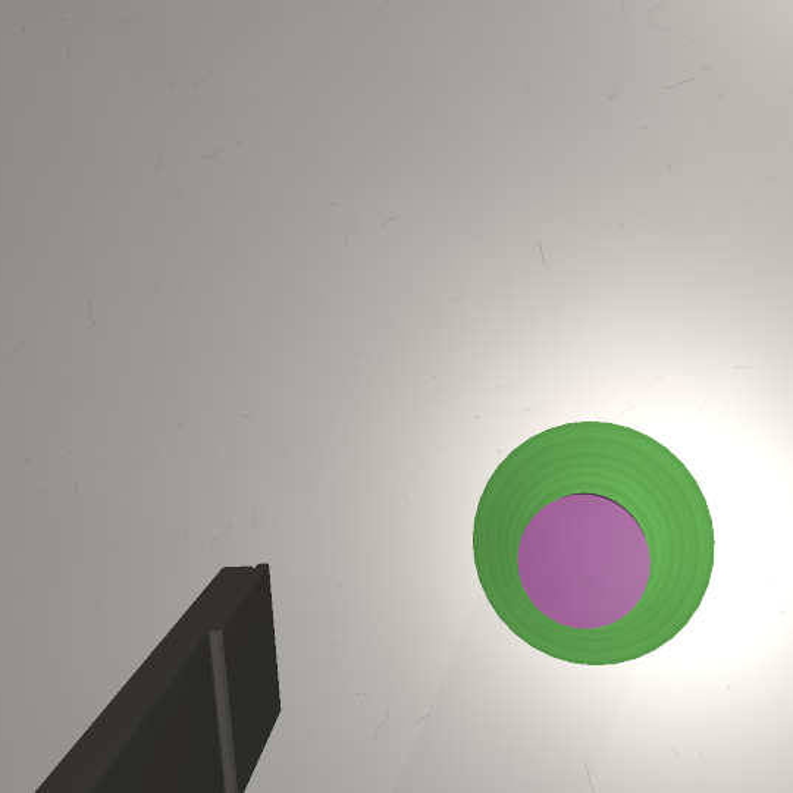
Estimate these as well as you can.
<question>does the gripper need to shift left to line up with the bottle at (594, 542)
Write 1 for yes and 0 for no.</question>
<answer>0</answer>
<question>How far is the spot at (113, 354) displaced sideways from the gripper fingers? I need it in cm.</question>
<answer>19 centimetres left</answer>
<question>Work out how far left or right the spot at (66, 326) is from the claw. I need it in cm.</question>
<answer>22 centimetres left</answer>
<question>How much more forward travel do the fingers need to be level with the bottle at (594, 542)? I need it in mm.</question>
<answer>70 millimetres</answer>
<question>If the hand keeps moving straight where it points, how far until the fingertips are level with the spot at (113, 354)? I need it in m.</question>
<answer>0.28 metres</answer>
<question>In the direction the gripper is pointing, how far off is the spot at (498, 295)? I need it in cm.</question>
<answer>25 centimetres</answer>
